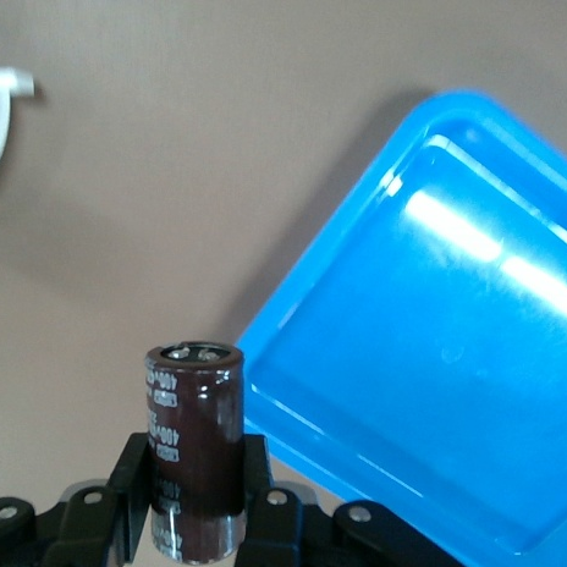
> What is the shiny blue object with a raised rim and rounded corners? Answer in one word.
Tray
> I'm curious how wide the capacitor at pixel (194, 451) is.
roughly 2.8 cm
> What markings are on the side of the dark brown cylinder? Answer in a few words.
Pale printed letters and numbers
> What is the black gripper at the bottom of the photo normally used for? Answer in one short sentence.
It is used to grasp and hold objects.
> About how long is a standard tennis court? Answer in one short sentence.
A standard tennis court is about 24 metres long.
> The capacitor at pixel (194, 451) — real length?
roughly 6.6 cm
